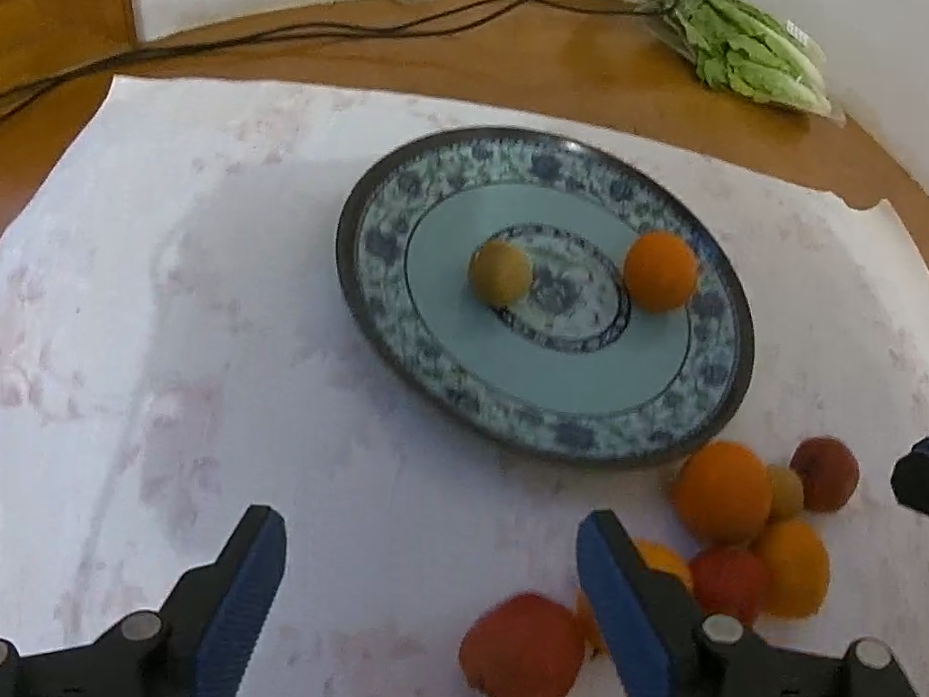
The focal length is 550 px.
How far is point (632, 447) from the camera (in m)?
0.174
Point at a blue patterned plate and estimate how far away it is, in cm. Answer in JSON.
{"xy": [631, 426], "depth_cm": 18.5}
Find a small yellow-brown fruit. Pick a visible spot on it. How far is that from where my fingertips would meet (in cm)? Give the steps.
Where the fingertips would meet: pixel (427, 519), depth: about 13.1 cm
Small yellow-brown fruit: pixel (501, 271), depth: about 19.6 cm
Ahead = object depth - fingertip depth = 19.6 - 13.1 = 6.5 cm
Right of the fingertips: about 2.6 cm
Down from the fingertips: about -7.2 cm
Straight-line distance = sqrt(ahead^2 + right^2 + down^2) = sqrt(6.5^2 + 2.6^2 + (-7.2)^2) = 10.0 cm
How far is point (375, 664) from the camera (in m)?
0.141
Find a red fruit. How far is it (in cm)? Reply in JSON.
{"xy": [523, 653], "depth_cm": 12.4}
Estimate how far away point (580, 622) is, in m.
0.137
